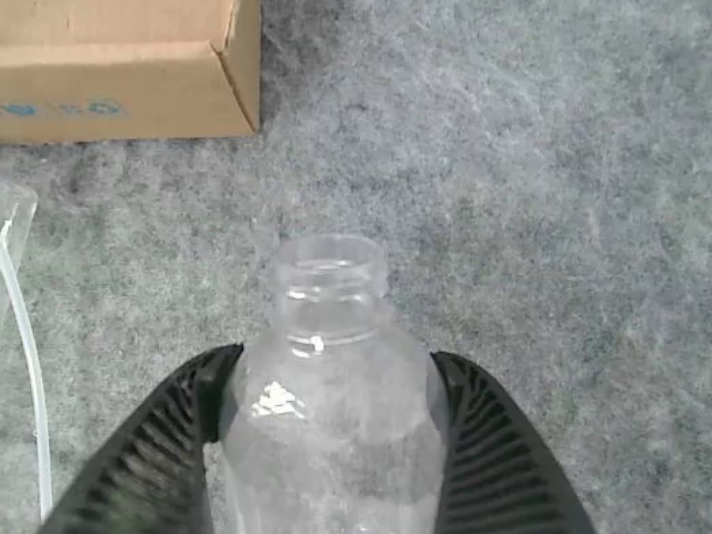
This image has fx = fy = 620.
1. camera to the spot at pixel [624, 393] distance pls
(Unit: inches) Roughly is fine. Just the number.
7
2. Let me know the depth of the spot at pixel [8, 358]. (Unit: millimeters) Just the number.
189
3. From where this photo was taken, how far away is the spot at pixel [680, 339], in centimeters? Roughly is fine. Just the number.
18
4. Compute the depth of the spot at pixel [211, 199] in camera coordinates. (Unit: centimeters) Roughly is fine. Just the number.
19
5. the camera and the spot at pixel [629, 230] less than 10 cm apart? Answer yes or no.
no
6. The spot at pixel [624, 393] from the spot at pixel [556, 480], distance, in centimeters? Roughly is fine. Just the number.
10
